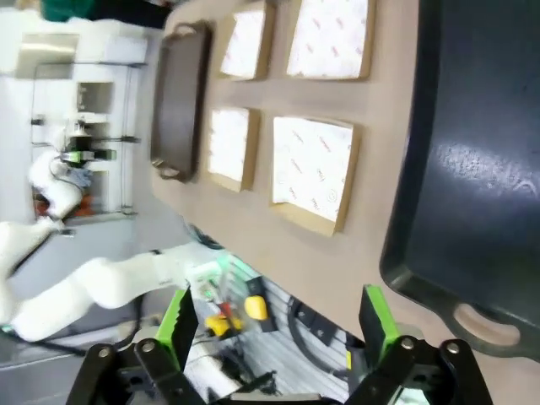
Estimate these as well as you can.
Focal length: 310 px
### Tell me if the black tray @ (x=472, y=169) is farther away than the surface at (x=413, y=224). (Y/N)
N.

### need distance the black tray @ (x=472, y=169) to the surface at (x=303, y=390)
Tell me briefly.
Around 26.9 inches.

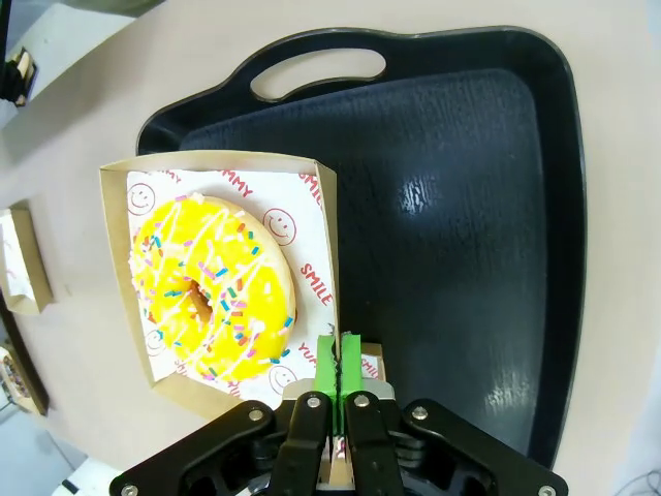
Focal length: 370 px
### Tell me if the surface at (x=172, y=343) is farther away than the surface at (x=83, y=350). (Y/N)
N.

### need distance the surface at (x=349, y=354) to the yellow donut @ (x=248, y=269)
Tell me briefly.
Around 2.0 inches.

